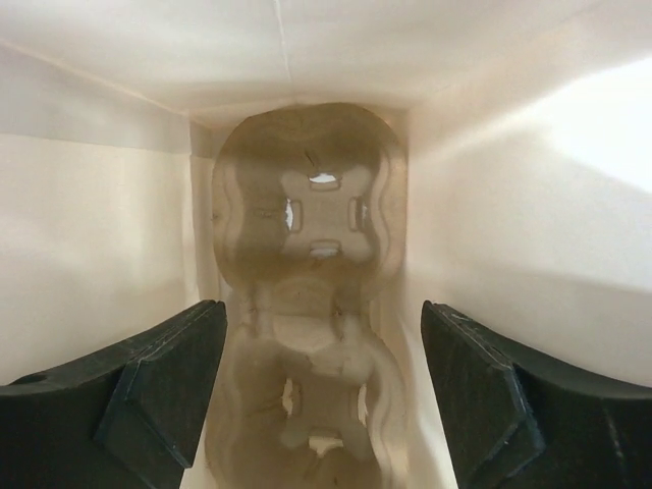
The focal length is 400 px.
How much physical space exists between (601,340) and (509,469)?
3.2 centimetres

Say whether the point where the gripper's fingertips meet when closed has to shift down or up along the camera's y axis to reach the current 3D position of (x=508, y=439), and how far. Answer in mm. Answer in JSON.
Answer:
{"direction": "down", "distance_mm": 21}

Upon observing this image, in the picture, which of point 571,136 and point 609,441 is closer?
point 609,441

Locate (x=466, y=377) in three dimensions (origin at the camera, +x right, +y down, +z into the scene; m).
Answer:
(0.037, 0.035, 0.104)

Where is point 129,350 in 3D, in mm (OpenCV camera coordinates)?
(-45, 25, 92)

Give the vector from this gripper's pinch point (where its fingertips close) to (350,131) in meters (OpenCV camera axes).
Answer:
(0.014, -0.066, 0.021)

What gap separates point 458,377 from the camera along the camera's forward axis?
0.360 feet

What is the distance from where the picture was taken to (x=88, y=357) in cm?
8.8

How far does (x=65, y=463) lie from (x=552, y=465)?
0.256 ft

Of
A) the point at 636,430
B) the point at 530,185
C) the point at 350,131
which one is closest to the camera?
the point at 636,430

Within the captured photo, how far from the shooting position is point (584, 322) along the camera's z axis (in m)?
0.082

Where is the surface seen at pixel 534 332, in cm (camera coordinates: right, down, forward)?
(5.1, 2.2, 9.6)

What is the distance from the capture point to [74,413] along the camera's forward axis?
0.062 meters

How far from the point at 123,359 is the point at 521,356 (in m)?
0.088

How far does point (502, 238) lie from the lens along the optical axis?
0.358 ft

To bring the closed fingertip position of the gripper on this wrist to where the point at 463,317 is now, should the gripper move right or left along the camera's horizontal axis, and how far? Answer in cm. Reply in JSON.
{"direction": "right", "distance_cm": 4.5}

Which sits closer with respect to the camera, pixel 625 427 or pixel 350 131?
pixel 625 427

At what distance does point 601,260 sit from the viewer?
0.078m

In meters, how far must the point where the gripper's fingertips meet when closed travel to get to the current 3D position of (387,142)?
0.072

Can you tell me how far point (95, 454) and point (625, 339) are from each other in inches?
3.80

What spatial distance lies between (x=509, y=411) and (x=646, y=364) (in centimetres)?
2.5

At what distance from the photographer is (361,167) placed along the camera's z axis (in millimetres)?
173

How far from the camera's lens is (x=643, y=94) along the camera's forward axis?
6.9cm

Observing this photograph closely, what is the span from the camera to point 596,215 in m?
0.079

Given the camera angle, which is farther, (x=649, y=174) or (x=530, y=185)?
(x=530, y=185)

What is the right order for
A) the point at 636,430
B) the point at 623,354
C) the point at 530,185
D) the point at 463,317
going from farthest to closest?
the point at 463,317, the point at 530,185, the point at 623,354, the point at 636,430

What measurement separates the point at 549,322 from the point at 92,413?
95mm
